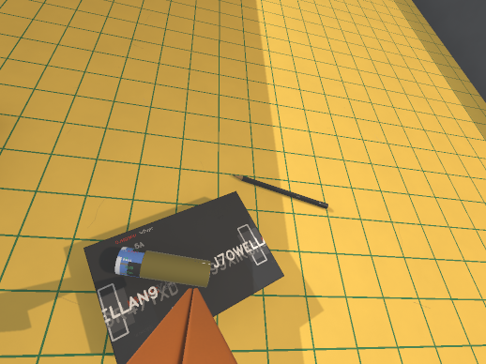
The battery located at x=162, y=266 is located 1.9 inches from the end effector's fingertips.
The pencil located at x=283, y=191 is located 7.5 inches from the end effector's fingertips.
